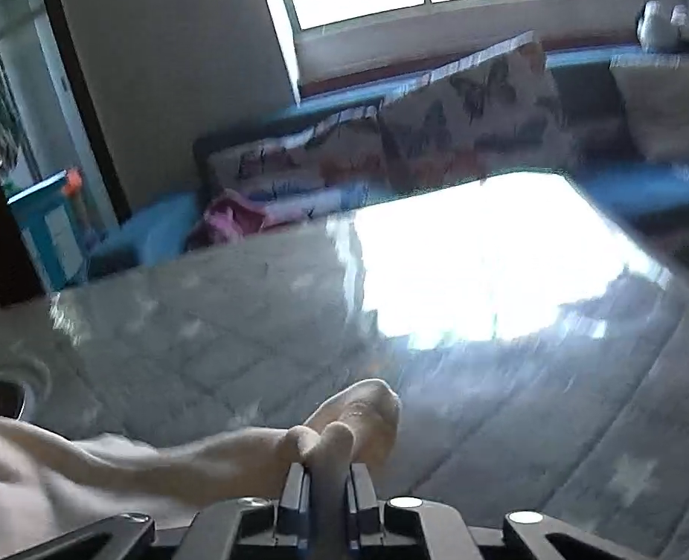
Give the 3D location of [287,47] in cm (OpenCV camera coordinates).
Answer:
(-22.5, -96.7, 213.8)

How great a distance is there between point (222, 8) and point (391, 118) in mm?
775

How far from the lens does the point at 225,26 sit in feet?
6.198

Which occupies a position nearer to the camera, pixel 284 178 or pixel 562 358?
pixel 562 358

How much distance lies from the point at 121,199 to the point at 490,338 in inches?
82.61

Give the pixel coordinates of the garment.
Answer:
[147,458]

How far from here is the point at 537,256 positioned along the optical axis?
15.39 inches

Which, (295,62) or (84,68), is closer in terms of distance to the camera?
(84,68)

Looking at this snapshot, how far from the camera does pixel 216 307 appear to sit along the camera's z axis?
0.453 m

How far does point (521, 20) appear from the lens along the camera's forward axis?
2.367 m

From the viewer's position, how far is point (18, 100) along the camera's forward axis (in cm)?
366.5

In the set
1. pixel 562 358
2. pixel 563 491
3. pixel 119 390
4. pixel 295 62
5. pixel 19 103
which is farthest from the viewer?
pixel 19 103

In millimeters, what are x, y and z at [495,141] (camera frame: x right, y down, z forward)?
(493, -461, 1738)

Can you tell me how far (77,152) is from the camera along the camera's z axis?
3966 millimetres

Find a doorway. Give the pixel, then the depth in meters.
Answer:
[13,127], 3.477 meters

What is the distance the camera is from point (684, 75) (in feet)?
5.341

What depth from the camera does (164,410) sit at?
320 mm

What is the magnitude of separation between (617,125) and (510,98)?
1.456 feet

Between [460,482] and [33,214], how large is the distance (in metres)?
3.334
